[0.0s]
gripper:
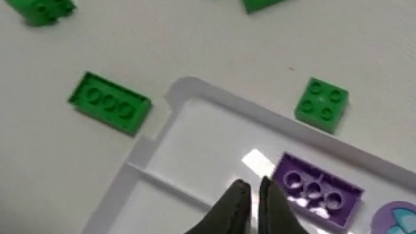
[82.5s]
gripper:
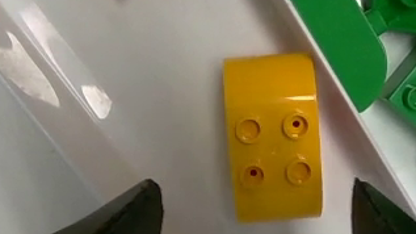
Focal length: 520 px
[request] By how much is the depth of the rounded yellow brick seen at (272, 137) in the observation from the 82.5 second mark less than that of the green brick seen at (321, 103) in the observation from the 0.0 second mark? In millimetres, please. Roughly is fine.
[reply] 210 millimeters
